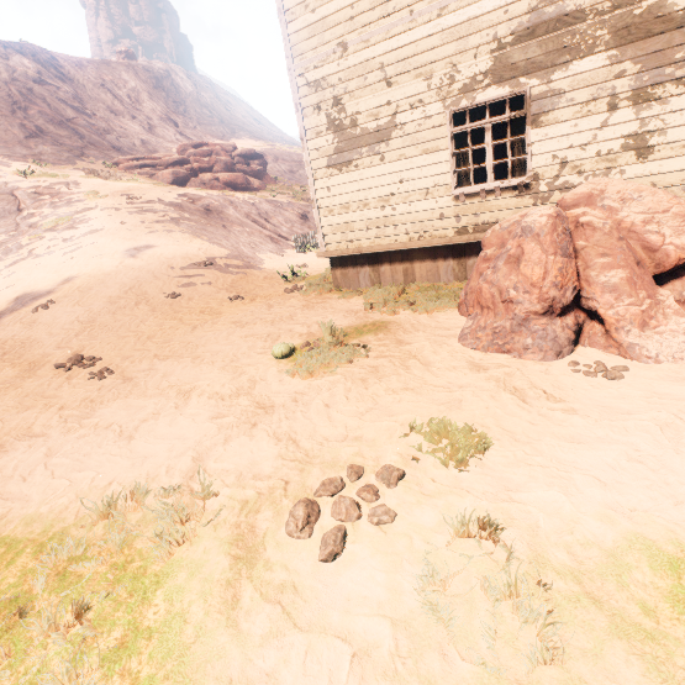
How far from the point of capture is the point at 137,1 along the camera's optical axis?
71.1 m

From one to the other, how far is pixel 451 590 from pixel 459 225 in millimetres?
7150

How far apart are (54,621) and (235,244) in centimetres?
1801

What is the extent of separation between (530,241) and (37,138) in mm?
40255

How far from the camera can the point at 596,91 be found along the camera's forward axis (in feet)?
20.6

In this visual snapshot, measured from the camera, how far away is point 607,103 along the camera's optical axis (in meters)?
6.27

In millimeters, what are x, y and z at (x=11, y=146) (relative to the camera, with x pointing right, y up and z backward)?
(-25168, 14925, -28999)

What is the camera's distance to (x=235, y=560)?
2.56m

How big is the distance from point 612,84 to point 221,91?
87.3 meters

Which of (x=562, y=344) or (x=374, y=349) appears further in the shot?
(x=374, y=349)

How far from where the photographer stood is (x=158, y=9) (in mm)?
72689

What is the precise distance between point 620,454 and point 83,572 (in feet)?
12.5

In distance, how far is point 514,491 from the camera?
108 inches

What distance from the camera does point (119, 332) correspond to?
8.87 meters

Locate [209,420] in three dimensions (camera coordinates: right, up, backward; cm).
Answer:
(-153, -89, -449)

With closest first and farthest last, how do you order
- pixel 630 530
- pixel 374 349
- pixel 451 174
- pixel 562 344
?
pixel 630 530
pixel 562 344
pixel 374 349
pixel 451 174

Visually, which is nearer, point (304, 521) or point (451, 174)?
point (304, 521)

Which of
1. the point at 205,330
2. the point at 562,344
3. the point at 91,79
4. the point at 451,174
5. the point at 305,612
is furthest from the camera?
the point at 91,79

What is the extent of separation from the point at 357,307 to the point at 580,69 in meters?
5.36

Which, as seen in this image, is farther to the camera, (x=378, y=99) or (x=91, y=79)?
(x=91, y=79)

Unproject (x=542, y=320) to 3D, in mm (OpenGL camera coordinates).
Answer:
(2277, 257, -4567)

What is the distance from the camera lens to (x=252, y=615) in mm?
2192

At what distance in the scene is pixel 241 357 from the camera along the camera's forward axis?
251 inches
